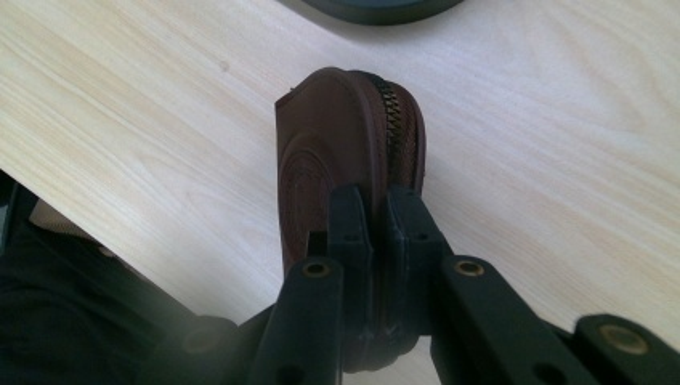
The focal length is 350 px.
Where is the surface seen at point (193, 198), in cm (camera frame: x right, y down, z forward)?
(-9.3, 0.4, 22.1)

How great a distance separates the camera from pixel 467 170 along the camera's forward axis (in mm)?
186

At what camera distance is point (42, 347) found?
0.933 ft

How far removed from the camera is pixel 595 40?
164 millimetres

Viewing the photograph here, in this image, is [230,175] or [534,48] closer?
[534,48]

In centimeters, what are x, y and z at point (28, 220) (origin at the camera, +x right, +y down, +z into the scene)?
(-30.0, 2.7, 33.3)

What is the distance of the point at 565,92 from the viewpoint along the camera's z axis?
170 millimetres

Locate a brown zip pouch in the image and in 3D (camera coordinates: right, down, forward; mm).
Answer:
[345, 151], at (2, -14, 121)

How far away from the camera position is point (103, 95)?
22.2 centimetres

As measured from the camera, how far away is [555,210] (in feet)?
0.593

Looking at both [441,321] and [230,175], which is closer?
[441,321]

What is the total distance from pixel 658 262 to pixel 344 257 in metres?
0.188

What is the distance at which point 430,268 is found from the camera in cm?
7.8

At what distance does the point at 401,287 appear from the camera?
0.081 meters

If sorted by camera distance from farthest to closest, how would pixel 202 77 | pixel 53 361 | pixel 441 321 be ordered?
pixel 53 361
pixel 202 77
pixel 441 321

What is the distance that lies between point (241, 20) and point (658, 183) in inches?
9.15

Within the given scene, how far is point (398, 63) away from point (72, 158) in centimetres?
22.2

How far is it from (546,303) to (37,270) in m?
0.393
